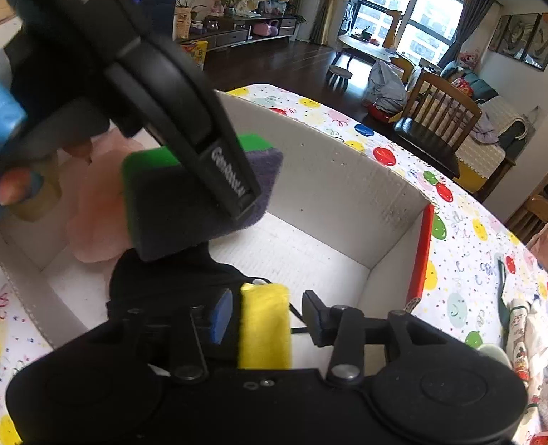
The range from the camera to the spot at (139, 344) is 6.4 centimeters.
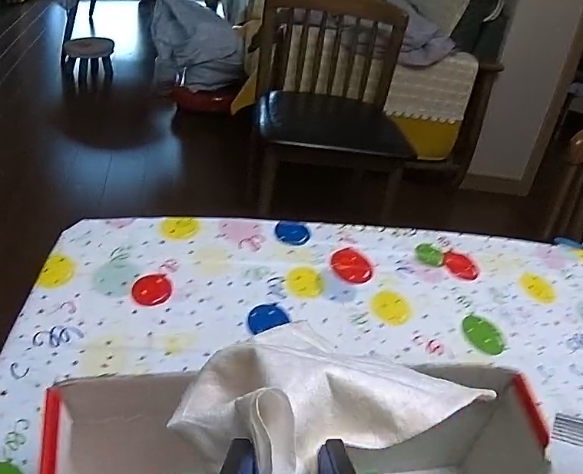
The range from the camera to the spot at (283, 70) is 177.8 centimeters.
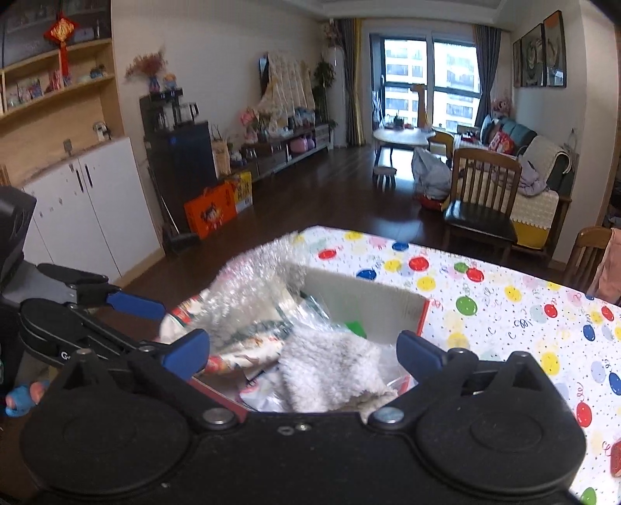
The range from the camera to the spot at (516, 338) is 37.7 centimeters.
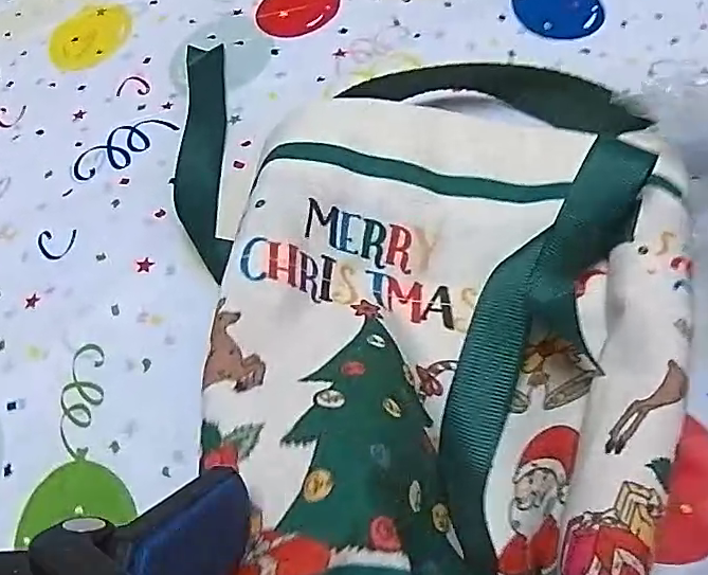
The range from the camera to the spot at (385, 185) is 21.7 centimeters.
